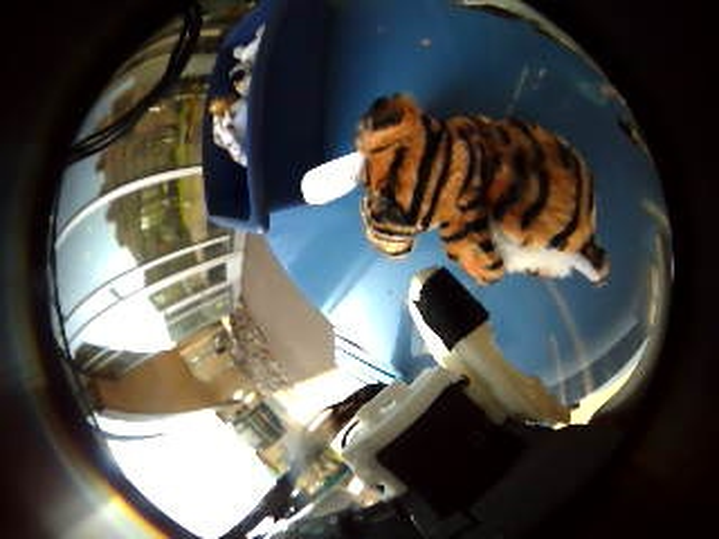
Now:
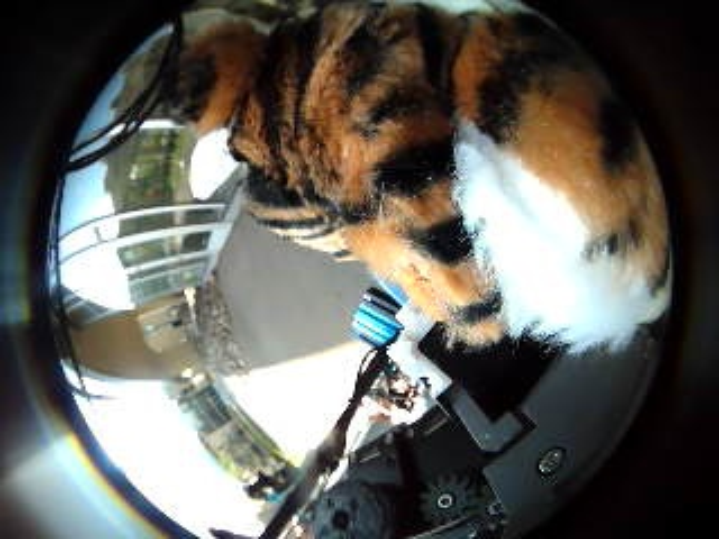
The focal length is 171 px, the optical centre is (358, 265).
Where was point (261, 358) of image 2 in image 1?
[300, 371]
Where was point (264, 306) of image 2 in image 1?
[290, 324]
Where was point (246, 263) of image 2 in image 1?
[264, 286]
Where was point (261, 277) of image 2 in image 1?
[281, 297]
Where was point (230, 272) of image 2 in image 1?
[253, 297]
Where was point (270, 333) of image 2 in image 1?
[302, 348]
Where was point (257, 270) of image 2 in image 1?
[275, 291]
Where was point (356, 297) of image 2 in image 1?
hidden
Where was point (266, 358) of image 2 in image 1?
[304, 371]
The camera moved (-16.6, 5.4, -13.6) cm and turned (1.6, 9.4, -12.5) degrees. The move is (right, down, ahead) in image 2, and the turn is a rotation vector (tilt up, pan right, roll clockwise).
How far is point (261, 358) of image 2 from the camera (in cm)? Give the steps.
Match in image 1: (300, 371)
Lens distortion: too large to triangulate
Depth ≈ 276.9 cm
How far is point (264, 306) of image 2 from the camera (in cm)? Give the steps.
Match in image 1: (290, 324)
Lens distortion: too large to triangulate
Depth ≈ 223.6 cm
